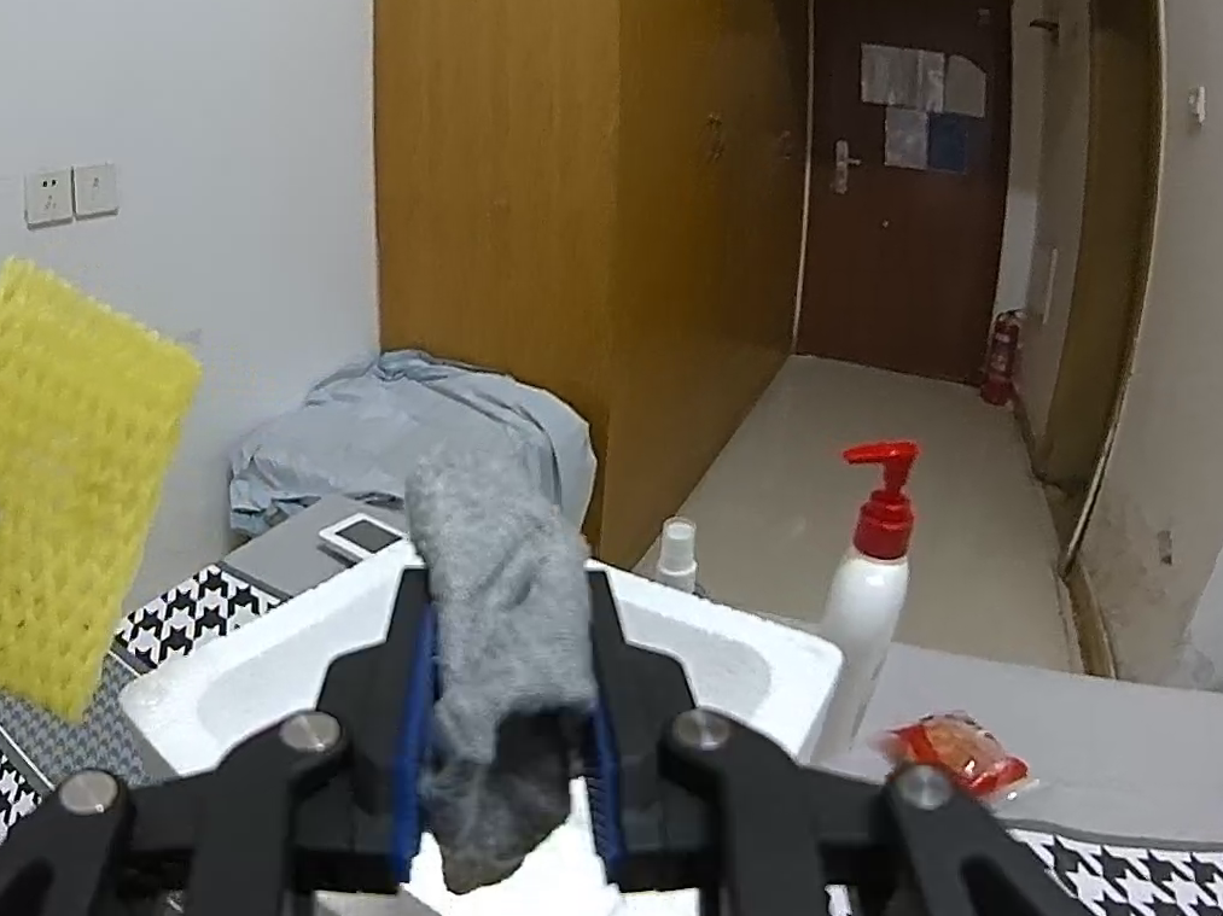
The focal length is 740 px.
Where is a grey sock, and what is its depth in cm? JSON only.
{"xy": [504, 555], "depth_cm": 11.1}
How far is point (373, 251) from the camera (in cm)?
167.0
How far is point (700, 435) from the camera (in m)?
2.244
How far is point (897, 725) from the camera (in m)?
0.374
